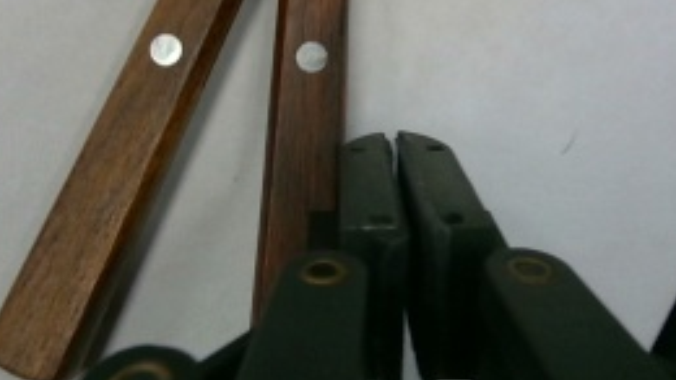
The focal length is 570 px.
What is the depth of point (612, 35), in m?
0.123
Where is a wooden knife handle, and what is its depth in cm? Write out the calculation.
Pixel: (53, 311)
Endpoints: (100, 116), (172, 152)
Size in the image = sqrt((172 - 100)^2 + (152 - 116)^2) = 80 px
Real size: about 1.4 cm
Distance from the camera = focal length * real size / size in the image = 570 * 1.4 / 80 = 10.0 cm
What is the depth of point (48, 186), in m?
0.107
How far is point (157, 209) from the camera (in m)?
0.108
